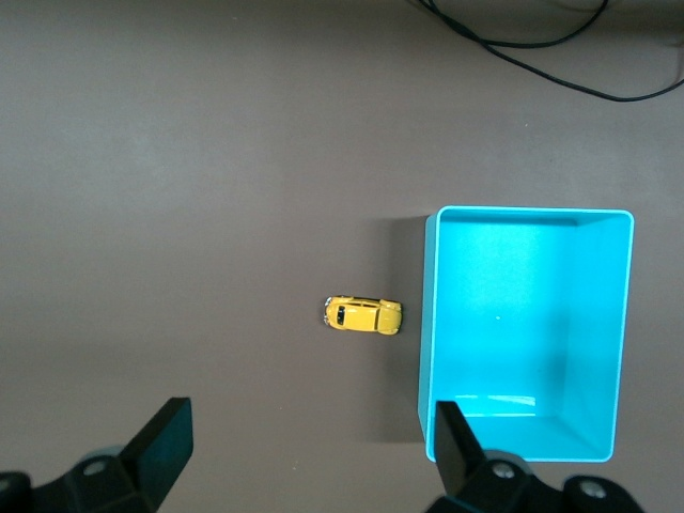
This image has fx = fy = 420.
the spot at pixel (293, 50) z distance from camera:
56.7cm
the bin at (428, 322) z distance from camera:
53.3cm
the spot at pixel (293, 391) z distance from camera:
61.2cm
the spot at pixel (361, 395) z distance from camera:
61.7cm
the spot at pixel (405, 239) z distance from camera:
59.7cm
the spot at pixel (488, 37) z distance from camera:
57.4cm
